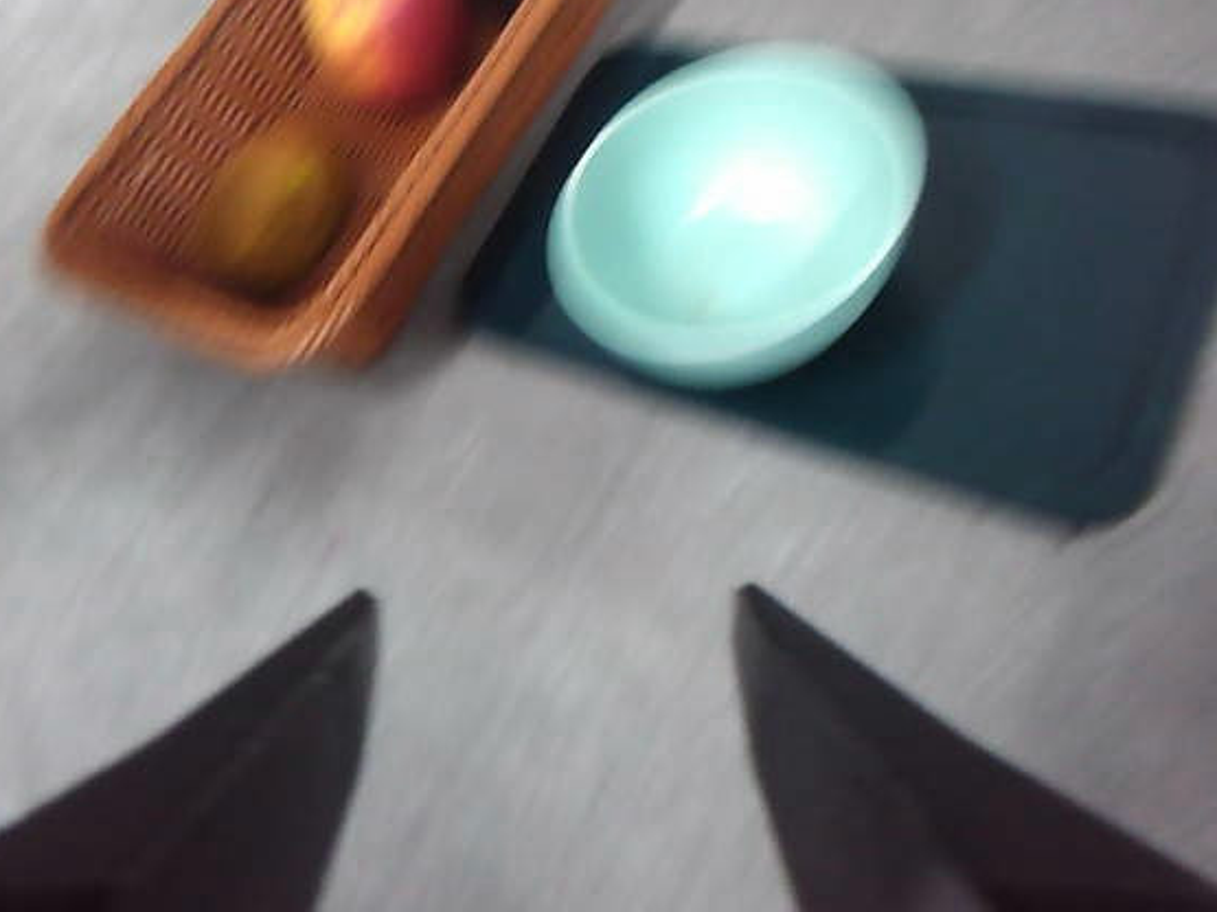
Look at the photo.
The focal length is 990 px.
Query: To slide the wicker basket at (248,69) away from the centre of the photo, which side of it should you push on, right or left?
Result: Right
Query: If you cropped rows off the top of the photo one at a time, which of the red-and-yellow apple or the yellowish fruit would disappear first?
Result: The red-and-yellow apple
